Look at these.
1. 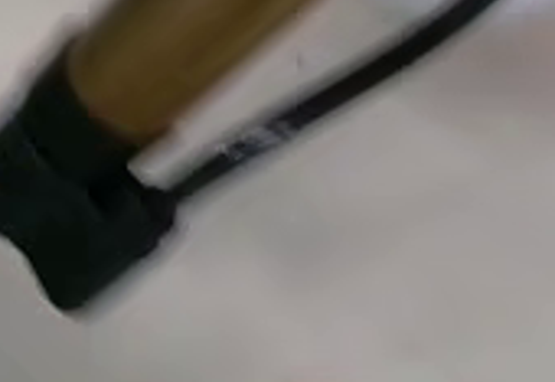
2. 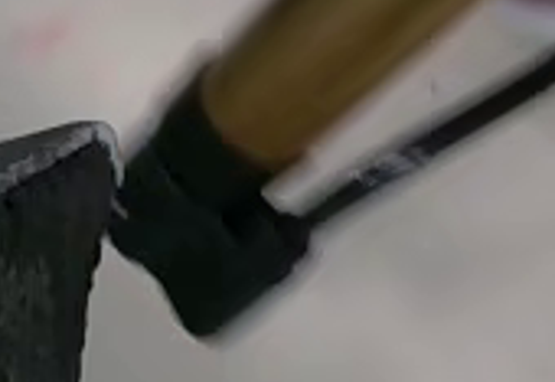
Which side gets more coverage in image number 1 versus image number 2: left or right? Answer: Right
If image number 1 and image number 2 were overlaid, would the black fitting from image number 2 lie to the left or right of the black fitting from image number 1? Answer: Right
